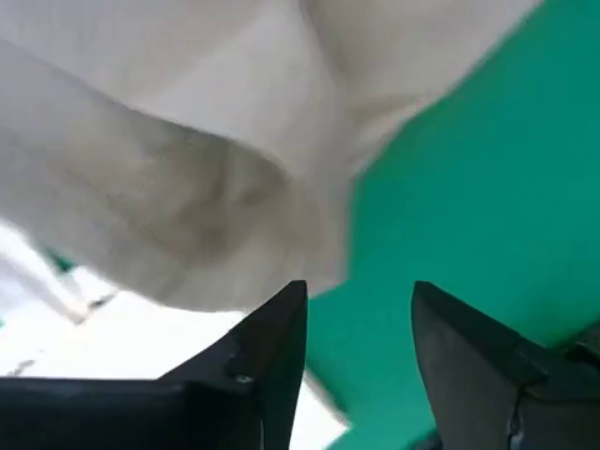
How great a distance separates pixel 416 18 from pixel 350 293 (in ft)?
0.52

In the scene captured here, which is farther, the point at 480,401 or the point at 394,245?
the point at 394,245

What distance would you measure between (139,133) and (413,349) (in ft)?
0.66

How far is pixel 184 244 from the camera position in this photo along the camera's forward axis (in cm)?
22.3

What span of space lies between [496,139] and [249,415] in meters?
0.23

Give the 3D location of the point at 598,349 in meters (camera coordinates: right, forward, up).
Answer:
(0.185, 0.243, -0.077)

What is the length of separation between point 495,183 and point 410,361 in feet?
0.39

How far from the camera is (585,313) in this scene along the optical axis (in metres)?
0.24

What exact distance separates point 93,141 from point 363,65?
0.15 meters

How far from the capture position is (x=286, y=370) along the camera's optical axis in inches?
3.01

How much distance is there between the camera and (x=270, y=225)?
0.22 meters

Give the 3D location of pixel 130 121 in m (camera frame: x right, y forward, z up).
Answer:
(-0.089, 0.215, 0.054)

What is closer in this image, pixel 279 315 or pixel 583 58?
pixel 279 315

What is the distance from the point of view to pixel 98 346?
0.25 meters

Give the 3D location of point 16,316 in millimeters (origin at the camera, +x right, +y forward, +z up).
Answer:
(-169, 242, -55)

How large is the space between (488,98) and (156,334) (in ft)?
0.79

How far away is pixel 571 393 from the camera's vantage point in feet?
0.17

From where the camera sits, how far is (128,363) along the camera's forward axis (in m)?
0.25

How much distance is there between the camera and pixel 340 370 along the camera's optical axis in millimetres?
249

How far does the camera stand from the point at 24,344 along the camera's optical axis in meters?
0.25

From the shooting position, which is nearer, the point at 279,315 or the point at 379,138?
the point at 279,315
